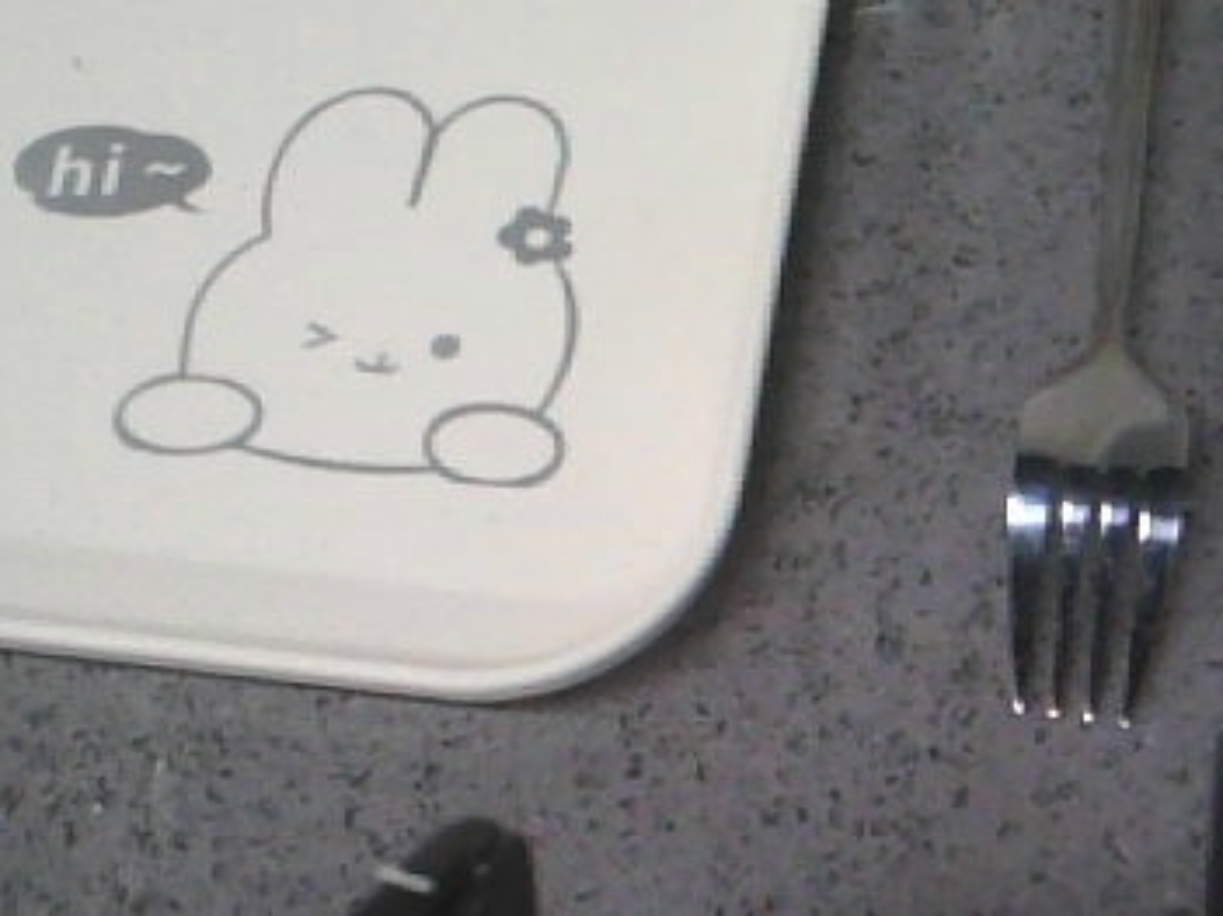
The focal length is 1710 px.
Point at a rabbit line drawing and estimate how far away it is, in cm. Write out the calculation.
Position in the image: (388, 329)
Opposite edges: (217, 264), (577, 297)
Size in the image = sqrt((577 - 217)**2 + (297 - 264)**2) = 362 px
Physical size ~ 5.8 cm
Depth = focal length * physical size / size in the image = 1710 * 5.8 / 362 = 27.4 cm
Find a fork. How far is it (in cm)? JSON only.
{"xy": [1102, 458], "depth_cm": 24.1}
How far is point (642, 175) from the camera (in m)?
0.276
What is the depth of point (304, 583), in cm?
24.6
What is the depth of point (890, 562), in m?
0.245
